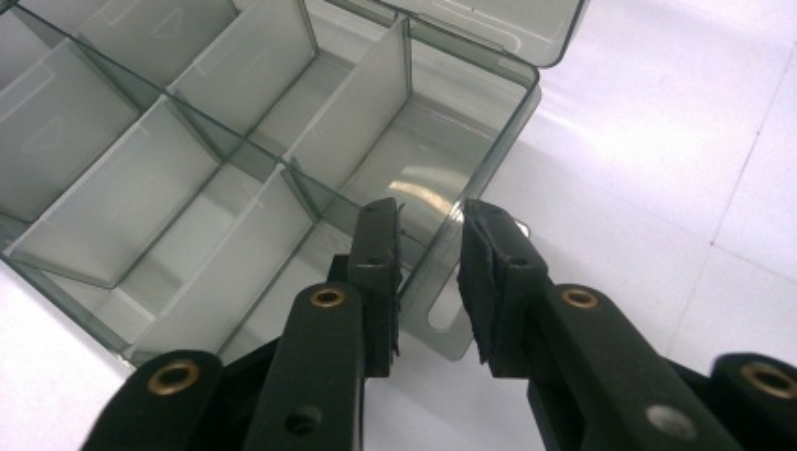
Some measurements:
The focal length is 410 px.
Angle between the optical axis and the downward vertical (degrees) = 22
